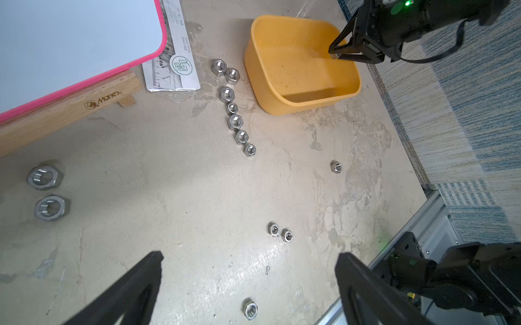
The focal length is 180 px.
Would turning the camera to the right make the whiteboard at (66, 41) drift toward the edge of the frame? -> Yes
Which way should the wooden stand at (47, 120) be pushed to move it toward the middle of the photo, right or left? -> Right
